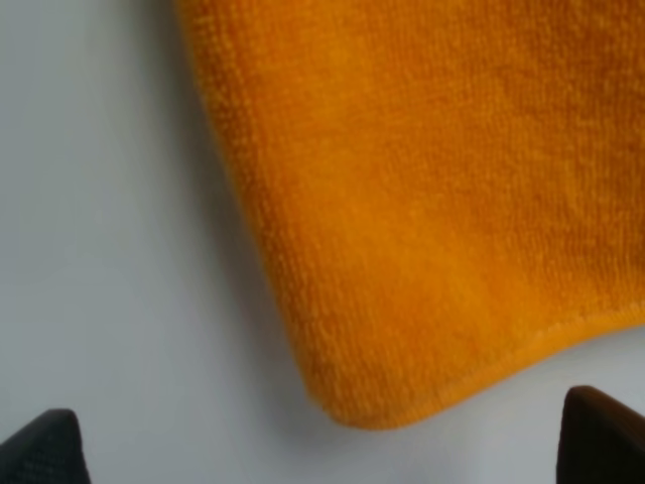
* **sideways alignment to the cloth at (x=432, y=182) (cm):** right by 1.9
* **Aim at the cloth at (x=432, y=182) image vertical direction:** up
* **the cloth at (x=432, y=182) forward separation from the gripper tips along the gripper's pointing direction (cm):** 1.6
